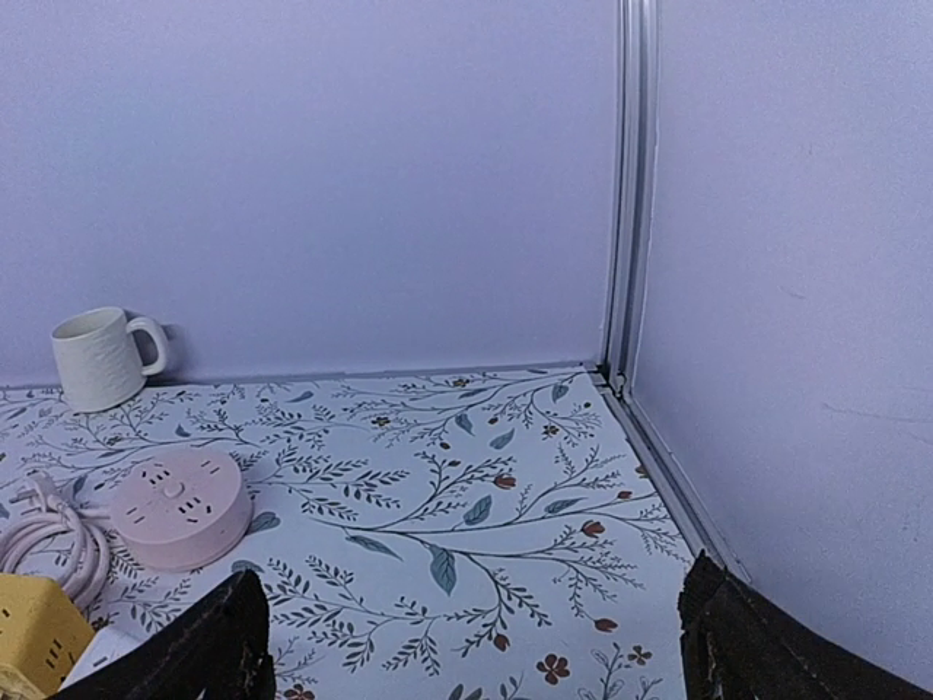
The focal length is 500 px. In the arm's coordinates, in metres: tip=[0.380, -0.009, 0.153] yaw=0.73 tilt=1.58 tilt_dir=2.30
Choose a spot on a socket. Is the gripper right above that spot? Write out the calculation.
Socket: at (182, 506)
Spot straight below the gripper: below the image
Gap right in the image ≈ -0.189 m
Gap up in the image ≈ 0.142 m
Image right, in the arm's axes = (cos(yaw), sin(yaw)) = (cos(0.73), sin(0.73)) = (0.745, 0.667)
Image up, in the arm's axes = (-sin(yaw), cos(yaw)) = (-0.667, 0.745)
Move = gap right × image right + gap up × image up = -0.189 × (0.745, 0.667) + 0.142 × (-0.667, 0.745) = (-0.236, -0.020) m
New position = tip + move = (0.380, -0.009) + (-0.236, -0.020) = (0.144, -0.029) m
Distance to move = √((-0.236)² + (-0.020)²) = 0.237 m
Lined up (within 0.02 m)? 0.237 ≥ 0.02, so no
